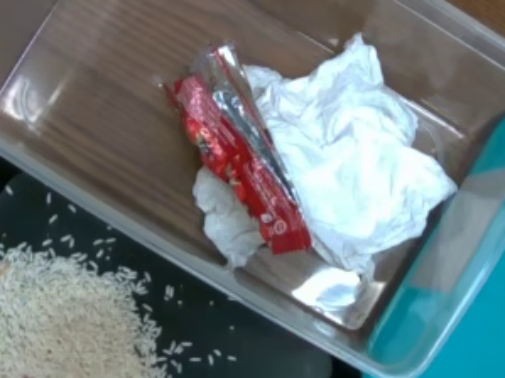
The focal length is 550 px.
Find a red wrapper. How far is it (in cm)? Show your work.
Location: (210, 97)
Edge pixels: (196, 63), (283, 252)
Size in the image = √((283 − 196)² + (252 − 63)²) = 208 px
Physical size ≈ 12.3 cm
Distance = focal length × physical size ÷ size in the image = 550 × 12.3 ÷ 208 = 32.5 cm
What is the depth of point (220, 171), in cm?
33.0
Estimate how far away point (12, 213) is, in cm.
35.7
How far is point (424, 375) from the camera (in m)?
0.368
